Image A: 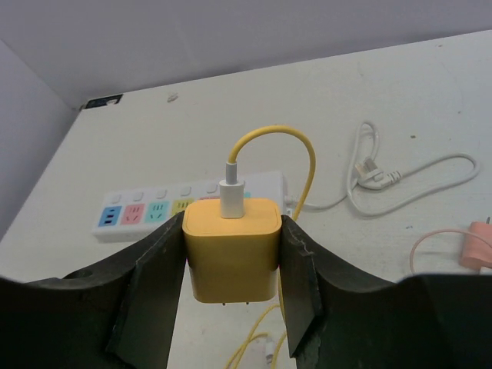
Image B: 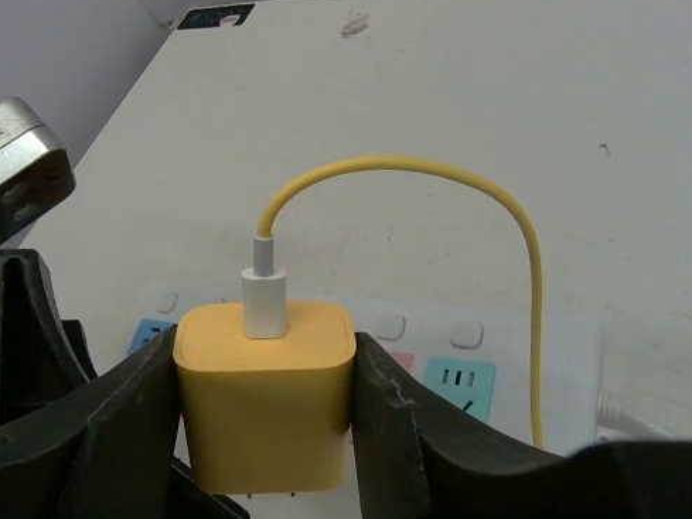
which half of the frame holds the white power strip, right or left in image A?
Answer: left
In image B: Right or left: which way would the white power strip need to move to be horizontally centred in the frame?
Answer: left
